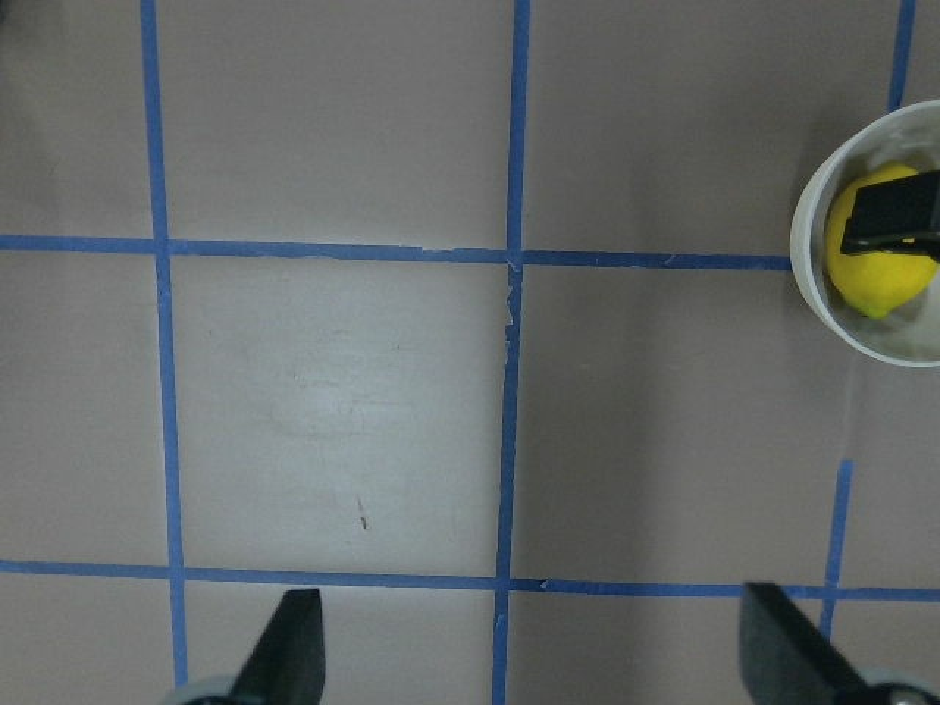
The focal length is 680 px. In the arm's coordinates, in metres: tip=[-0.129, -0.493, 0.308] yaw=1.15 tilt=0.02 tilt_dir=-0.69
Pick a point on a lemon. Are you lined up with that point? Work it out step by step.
Lemon: pixel (876, 282)
Going straight down, the gripper lands at: (497, 378)
Gap right in the picture: about 0.225 m
Gap up in the picture: about 0.062 m
Picture right, in the arm's axes = (cos(yaw), sin(yaw)) = (cos(1.15), sin(1.15)) = (0.408, 0.913)
Picture up, in the arm's axes = (-sin(yaw), cos(yaw)) = (-0.913, 0.408)
Move = gap right * picture right + gap up * picture up = 0.225 * (0.408, 0.913) + 0.062 * (-0.913, 0.408) = (0.035, 0.231) m
Goal = tip + move = (-0.129, -0.493) + (0.035, 0.231) = (-0.094, -0.262) m
Length of the move = sqrt(0.035^2 + 0.231^2) = 0.234 m
Lined up (within 0.02 m)? 0.234 >= 0.02, so no
